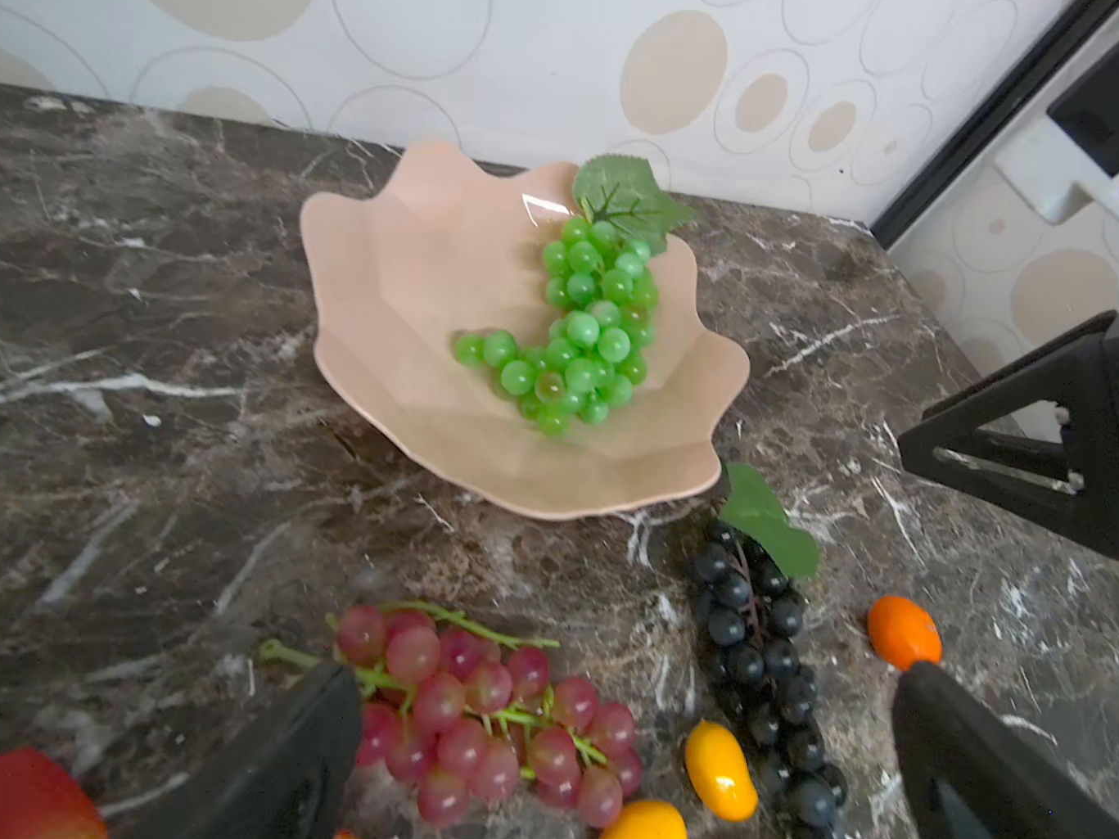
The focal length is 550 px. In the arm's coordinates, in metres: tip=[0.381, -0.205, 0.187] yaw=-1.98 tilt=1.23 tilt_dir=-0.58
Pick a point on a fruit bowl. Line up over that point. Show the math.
Fruit bowl: at (391, 265)
Going straight down, the gripper lands at: (442, 813)
Gap right in the image ≈ -0.081 m
Gap up in the image ≈ 0.237 m
Image right, in the arm's axes = (cos(yaw), sin(yaw)) = (cos(-1.98), sin(-1.98)) = (-0.398, -0.917)
Image up, in the arm's axes = (-sin(yaw), cos(yaw)) = (0.917, -0.398)
Move = gap right × image right + gap up × image up = -0.081 × (-0.398, -0.917) + 0.237 × (0.917, -0.398) = (0.250, -0.020) m
New position = tip + move = (0.381, -0.205) + (0.250, -0.020) = (0.631, -0.225) m
Distance to move = √(0.250² + (-0.020)²) = 0.251 m
Lined up before moving (within 0.02 m)? 0.251 ≥ 0.02, so no
